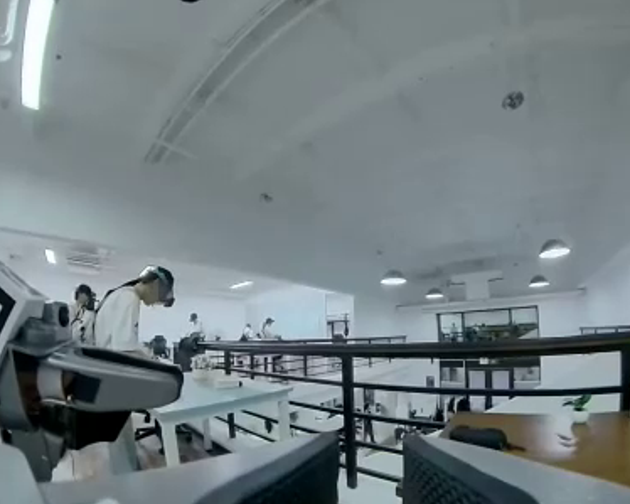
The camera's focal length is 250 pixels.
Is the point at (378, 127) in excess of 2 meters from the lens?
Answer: Yes.
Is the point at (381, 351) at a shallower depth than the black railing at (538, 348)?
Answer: No.
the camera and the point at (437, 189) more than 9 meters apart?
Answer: No.
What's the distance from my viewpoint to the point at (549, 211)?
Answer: 3.29 meters.
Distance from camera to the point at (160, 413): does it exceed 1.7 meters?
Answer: No.
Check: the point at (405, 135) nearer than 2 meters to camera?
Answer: No.
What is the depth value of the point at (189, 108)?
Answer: 2.61 meters.
